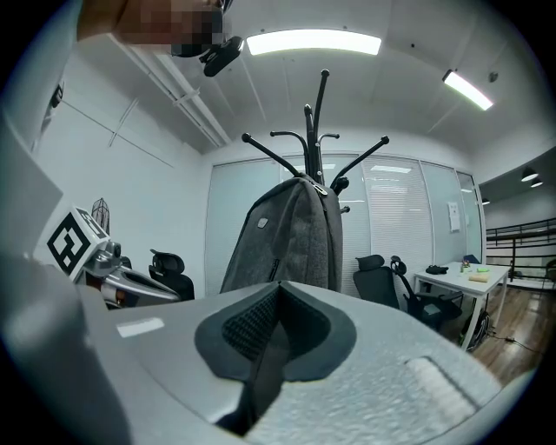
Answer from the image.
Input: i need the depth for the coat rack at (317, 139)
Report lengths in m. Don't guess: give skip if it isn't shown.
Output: 0.33 m
